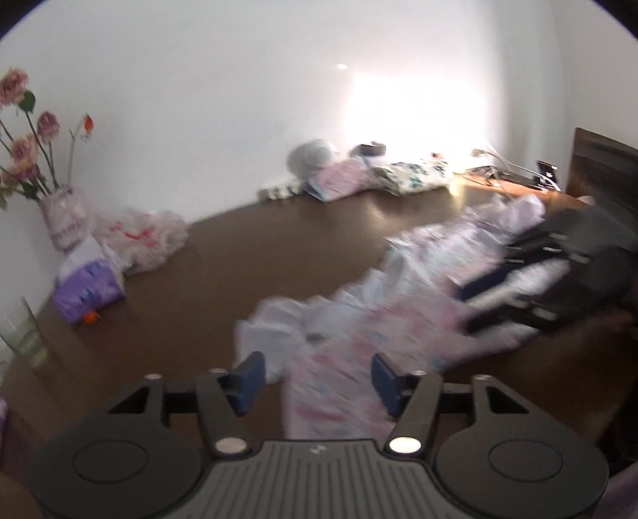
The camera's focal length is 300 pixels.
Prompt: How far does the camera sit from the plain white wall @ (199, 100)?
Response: 56.8 centimeters.

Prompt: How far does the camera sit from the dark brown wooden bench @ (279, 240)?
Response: 51.3 centimeters.

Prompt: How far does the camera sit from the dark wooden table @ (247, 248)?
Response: 51.2 centimeters.

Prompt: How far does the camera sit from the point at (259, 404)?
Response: 24.5 centimeters.

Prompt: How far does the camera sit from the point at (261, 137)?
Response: 66.8 centimeters.

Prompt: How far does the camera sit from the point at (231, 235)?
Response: 57.8 centimeters.

